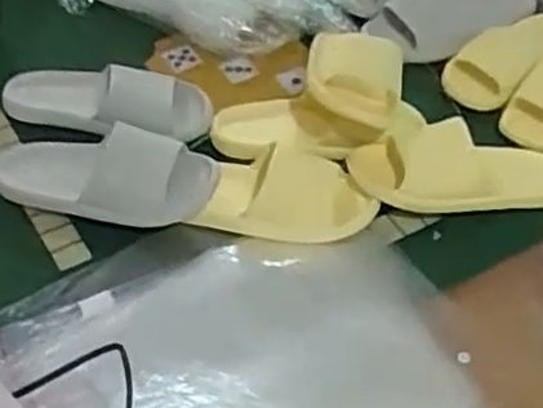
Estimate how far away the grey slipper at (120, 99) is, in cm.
99.7
